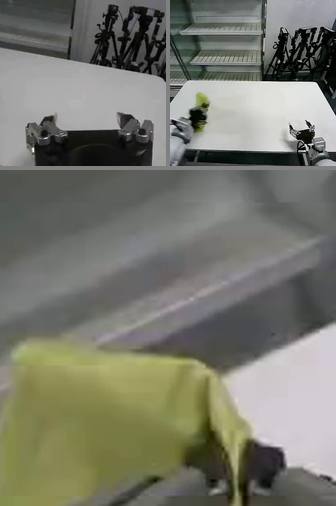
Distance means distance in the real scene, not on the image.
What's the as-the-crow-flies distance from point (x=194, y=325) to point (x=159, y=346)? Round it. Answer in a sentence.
My estimate is 9 cm.

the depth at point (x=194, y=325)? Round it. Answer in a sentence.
That's 145 cm.

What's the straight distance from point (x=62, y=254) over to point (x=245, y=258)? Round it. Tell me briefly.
Looks like 42 cm.

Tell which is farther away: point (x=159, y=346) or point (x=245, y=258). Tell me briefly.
Looks like point (x=159, y=346).

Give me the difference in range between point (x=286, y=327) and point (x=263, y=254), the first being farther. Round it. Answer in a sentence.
I'd say 34 cm.

